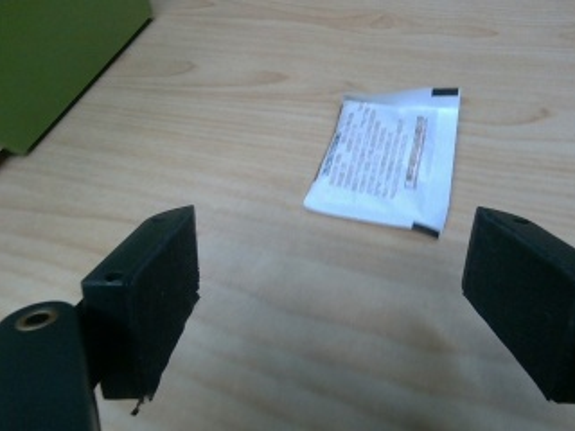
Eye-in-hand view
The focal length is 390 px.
The z-distance from the camera to the surface at (421, 61) is 18.9 cm.
Between the surface at (139, 309) and the surface at (513, 207), the object deeper in the scene is the surface at (513, 207).
The estimated depth of the surface at (572, 72) from the camera is 17.5 cm.
Ranking the surface at (459, 42) and the surface at (565, 90) by depth, the farther comes out as the surface at (459, 42).
The photo places the surface at (164, 124) at a depth of 17.9 cm.
